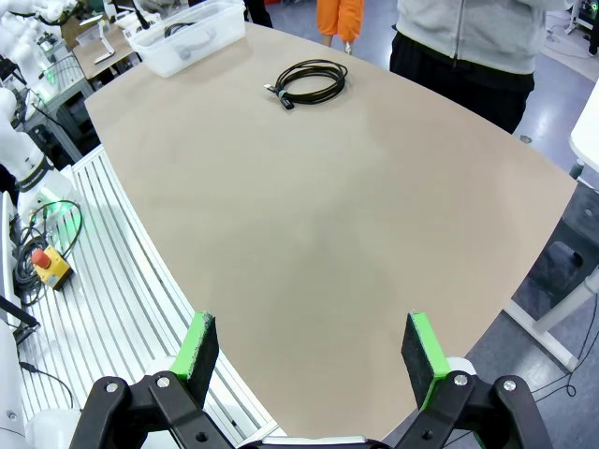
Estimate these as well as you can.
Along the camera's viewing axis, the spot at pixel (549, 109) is 1820mm out.
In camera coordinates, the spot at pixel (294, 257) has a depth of 454mm.
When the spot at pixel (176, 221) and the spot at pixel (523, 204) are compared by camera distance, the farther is the spot at pixel (176, 221).
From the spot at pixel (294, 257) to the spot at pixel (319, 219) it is 70mm.
